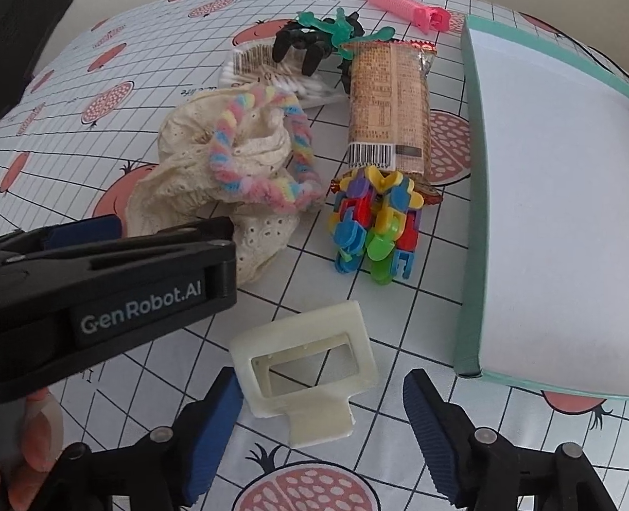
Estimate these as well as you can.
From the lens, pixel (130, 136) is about 22.2 centimeters away.
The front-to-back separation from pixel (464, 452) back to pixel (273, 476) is 5.6 centimeters.
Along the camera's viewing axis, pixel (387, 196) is 12.2 centimeters out.
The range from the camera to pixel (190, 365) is 14.0 centimeters.
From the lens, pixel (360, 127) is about 14.3 centimeters away.
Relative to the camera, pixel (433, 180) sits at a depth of 16.3 centimeters.
